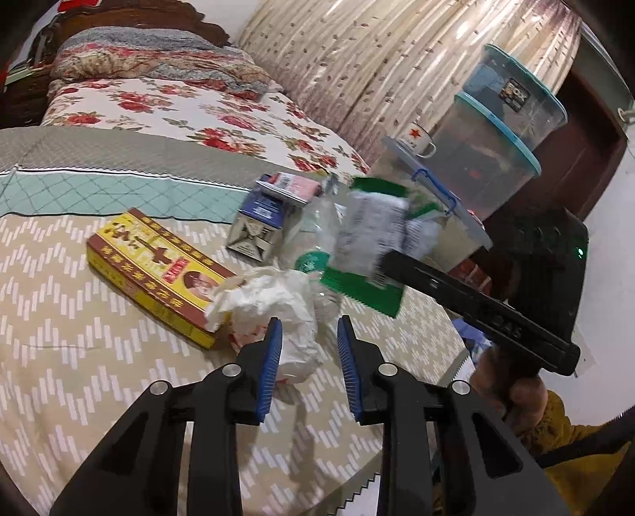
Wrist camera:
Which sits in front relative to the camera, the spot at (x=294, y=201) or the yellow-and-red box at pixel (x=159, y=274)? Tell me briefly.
The nearer one is the yellow-and-red box at pixel (x=159, y=274).
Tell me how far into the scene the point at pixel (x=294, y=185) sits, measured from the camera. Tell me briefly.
Somewhere near 26.7cm.
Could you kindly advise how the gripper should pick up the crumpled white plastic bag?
Please pinch a gathered fold of the bag gently and lift it slowly so that it doesn't tear or slip.
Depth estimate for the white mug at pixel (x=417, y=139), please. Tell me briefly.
Its depth is about 60.6cm.
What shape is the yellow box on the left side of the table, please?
A long, flat rectangular box.
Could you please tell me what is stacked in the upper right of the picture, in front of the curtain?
Those are clear plastic storage containers with bluish rims.
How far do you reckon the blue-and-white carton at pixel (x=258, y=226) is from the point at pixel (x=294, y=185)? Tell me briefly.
About 7.9cm, straight-line.
